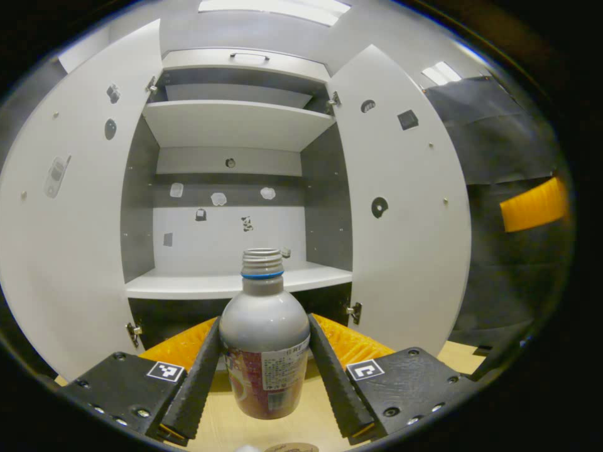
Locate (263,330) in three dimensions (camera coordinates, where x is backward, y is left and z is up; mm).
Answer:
(-98, 19, -67)

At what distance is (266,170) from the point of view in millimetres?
628

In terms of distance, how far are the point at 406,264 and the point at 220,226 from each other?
495 mm

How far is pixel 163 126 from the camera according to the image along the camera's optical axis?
0.364 metres

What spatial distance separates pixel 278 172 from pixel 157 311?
2.012 ft

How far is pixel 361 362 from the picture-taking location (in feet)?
0.238

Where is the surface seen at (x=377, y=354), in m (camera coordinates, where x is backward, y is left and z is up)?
(-0.084, -0.046, -0.079)

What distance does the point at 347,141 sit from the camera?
42.3 centimetres

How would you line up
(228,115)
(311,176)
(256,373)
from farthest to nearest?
1. (311,176)
2. (228,115)
3. (256,373)

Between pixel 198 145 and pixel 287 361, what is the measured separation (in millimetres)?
657

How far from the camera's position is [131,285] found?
25.4 centimetres

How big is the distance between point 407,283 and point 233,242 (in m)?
0.477

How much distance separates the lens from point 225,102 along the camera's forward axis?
343 millimetres

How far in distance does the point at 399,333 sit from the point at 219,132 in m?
0.677

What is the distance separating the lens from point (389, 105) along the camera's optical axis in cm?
28.2

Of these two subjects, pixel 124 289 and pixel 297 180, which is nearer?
pixel 124 289

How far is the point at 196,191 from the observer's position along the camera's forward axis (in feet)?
1.730

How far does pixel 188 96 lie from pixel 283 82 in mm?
293

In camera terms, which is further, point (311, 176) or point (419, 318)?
point (311, 176)

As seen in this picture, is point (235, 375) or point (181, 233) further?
point (181, 233)

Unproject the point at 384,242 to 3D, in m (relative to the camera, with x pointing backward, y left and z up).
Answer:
(-0.342, -0.152, -0.032)

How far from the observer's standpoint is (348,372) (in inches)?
2.66

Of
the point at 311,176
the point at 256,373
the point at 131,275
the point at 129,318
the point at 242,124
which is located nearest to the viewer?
the point at 256,373
